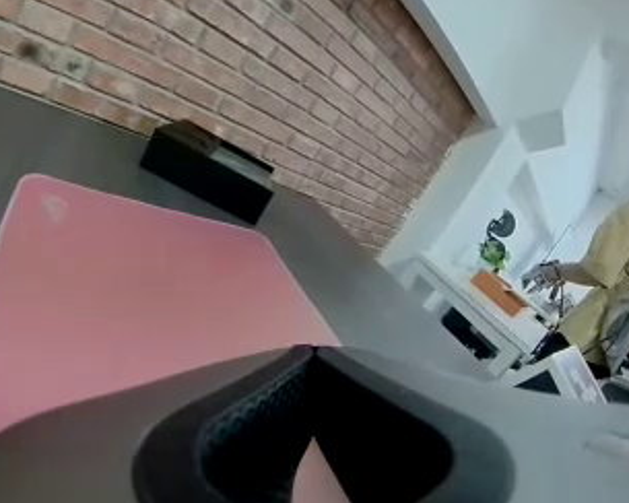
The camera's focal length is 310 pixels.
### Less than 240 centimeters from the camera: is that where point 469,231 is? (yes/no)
yes

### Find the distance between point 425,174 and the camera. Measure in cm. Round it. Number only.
137

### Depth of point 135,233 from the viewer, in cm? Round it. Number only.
36

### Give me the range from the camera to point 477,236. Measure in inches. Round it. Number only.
66

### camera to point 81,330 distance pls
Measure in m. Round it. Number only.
0.22

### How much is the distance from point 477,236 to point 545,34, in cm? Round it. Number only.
111

